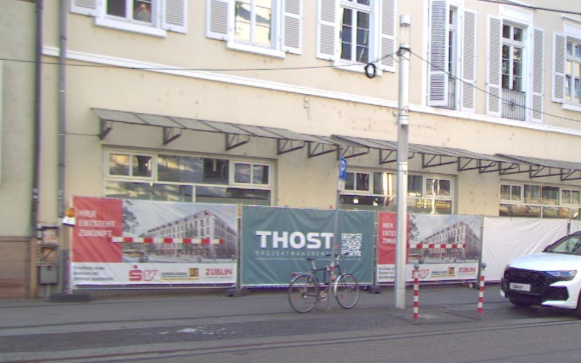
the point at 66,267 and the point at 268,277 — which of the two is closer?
the point at 66,267

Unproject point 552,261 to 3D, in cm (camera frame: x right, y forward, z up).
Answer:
(528, 1121, -153)

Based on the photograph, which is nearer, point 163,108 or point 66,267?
point 66,267

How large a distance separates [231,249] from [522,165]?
9914mm

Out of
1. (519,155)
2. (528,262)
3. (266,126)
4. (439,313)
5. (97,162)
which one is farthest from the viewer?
(519,155)

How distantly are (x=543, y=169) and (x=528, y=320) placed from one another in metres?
9.36

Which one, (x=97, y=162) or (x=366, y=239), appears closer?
(x=97, y=162)

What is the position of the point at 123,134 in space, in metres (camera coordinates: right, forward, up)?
(-3.51, 13.31, 0.95)

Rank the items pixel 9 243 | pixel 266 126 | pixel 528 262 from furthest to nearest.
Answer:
pixel 266 126, pixel 9 243, pixel 528 262

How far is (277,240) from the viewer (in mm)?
13875

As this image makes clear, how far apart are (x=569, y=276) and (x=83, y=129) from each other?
10328mm

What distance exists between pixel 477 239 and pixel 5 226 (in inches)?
455

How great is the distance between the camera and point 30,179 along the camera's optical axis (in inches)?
493

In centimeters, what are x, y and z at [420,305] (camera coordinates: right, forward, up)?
(267, 1169, -244)

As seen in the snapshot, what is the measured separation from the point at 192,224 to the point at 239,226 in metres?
1.07

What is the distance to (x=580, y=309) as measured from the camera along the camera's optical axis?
36.4 feet

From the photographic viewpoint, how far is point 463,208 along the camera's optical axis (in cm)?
1690

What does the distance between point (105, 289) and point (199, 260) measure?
77.3 inches

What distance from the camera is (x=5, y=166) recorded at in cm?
1245

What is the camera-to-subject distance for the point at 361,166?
1579cm

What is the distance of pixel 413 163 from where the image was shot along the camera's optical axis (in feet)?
53.4

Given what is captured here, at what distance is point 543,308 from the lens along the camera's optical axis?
1166 centimetres

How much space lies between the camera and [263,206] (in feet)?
45.6
